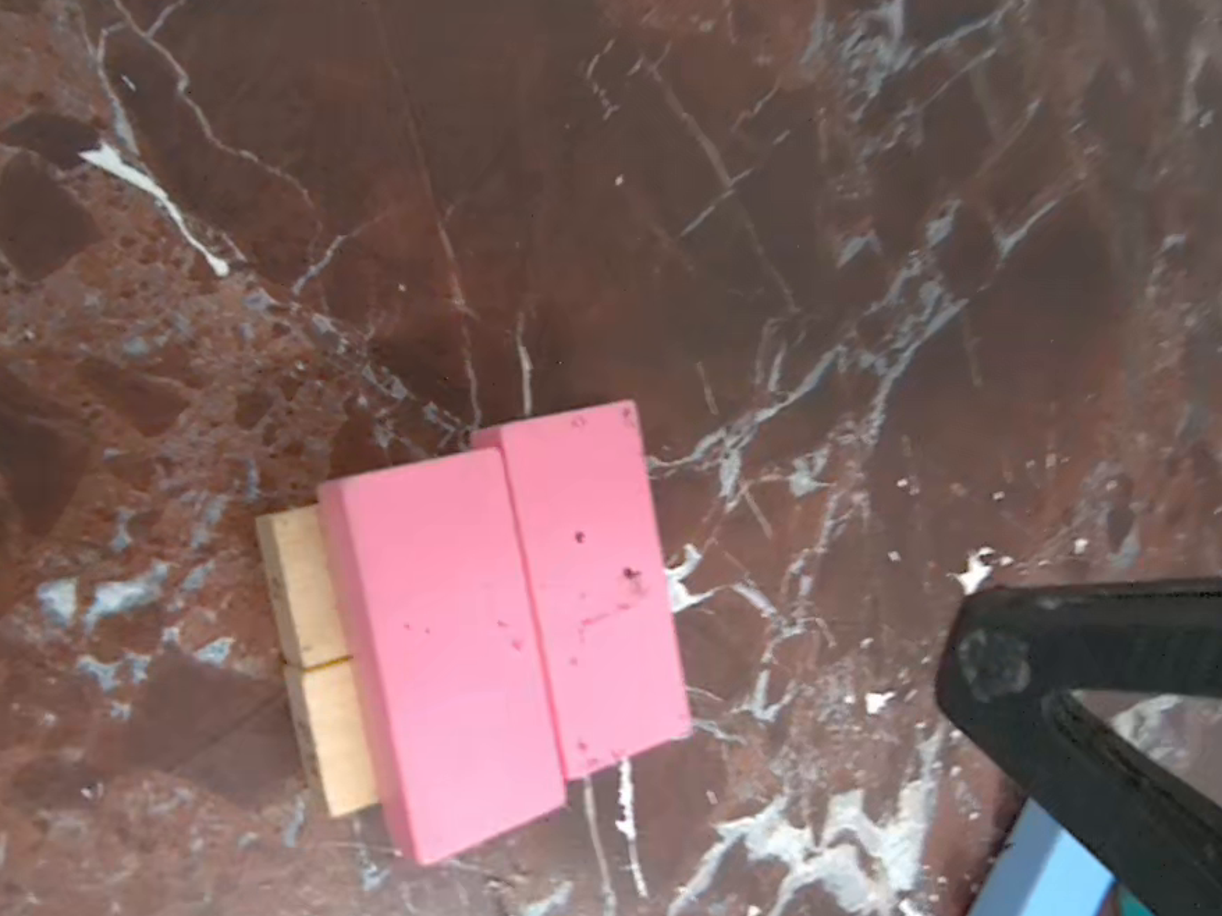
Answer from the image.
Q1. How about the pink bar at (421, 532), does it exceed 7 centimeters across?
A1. Nope.

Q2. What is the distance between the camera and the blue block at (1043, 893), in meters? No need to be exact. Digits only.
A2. 0.26

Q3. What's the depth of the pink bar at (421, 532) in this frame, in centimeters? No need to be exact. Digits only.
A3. 15

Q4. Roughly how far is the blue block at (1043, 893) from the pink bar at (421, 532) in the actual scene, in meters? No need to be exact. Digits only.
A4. 0.21

